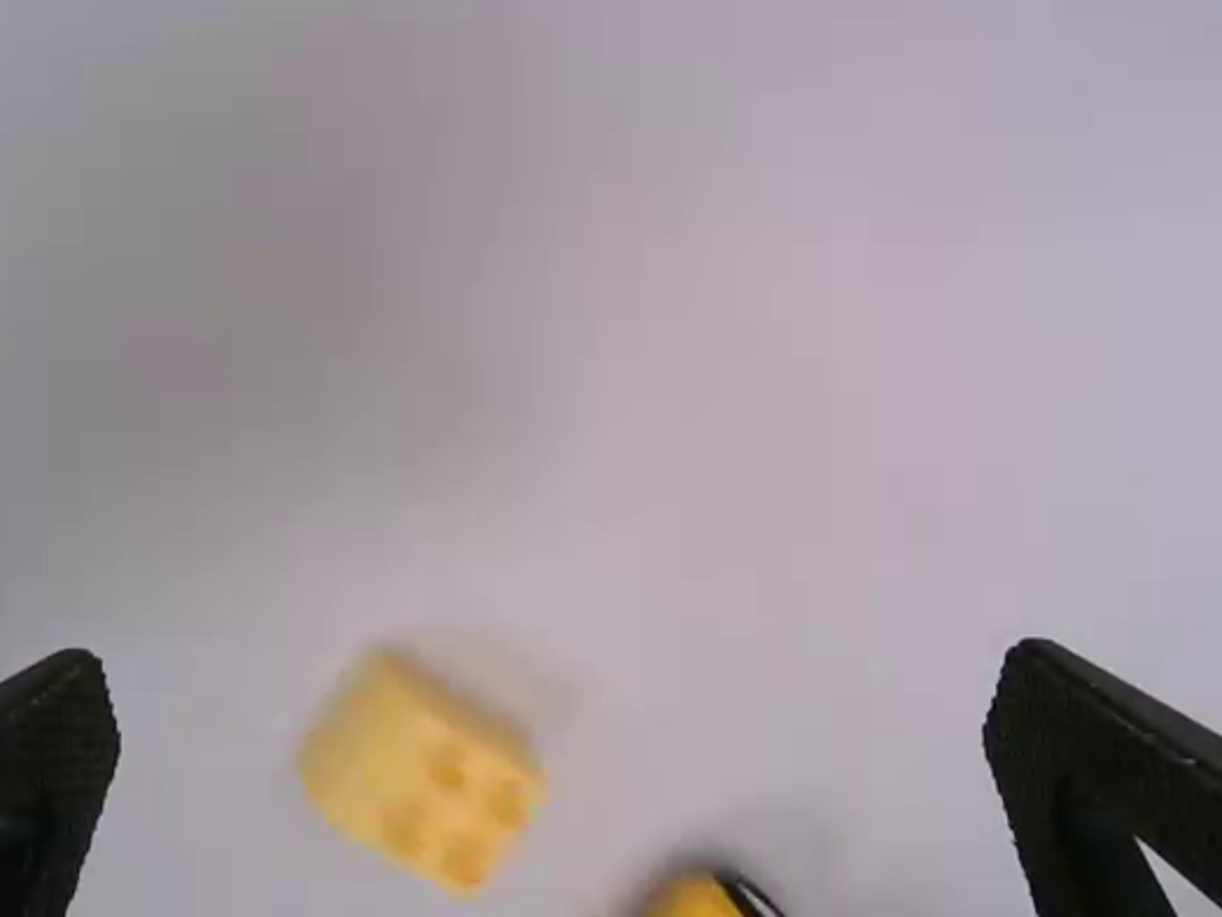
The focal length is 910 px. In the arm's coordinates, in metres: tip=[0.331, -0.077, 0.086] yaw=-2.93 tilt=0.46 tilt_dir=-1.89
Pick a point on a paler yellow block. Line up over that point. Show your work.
Paler yellow block: at (416, 771)
Spot straight below the gripper: (428, 486)
Offset right in the picture ≈ -0.006 m
Offset up in the picture ≈ -0.059 m
Picture right, in the arm's axes = (cos(yaw), sin(yaw)) = (cos(-2.93), sin(-2.93)) = (-0.978, -0.210)
Picture up, in the arm's axes = (-sin(yaw), cos(yaw)) = (0.210, -0.978)
Move = offset right * picture right + offset up * picture up = -0.006 * (-0.978, -0.210) + (-0.059) * (0.210, -0.978) = (-0.007, 0.059) m
New position = tip + move = (0.331, -0.077) + (-0.007, 0.059) = (0.324, -0.018) m
Distance to move = sqrt((-0.007)^2 + 0.059^2) = 0.059 m
Already lined up (within 0.02 m)? 0.059 >= 0.02, so no
